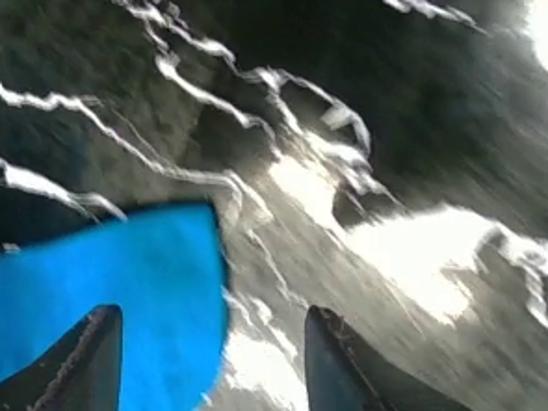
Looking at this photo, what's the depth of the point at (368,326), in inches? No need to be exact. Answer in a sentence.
From where the picture was taken, the point at (368,326) is about 7 inches away.

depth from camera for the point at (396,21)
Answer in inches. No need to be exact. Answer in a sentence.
Seen from the camera, the point at (396,21) lies at a depth of 5 inches.

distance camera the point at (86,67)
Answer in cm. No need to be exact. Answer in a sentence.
Looking through the camera, the point at (86,67) is about 15 centimeters away.

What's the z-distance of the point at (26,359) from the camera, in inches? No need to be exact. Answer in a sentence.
Seen from the camera, the point at (26,359) lies at a depth of 7 inches.

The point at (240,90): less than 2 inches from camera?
no

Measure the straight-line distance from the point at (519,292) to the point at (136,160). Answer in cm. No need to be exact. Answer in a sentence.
Taking depth into account, the point at (519,292) and the point at (136,160) are 9 centimeters apart.

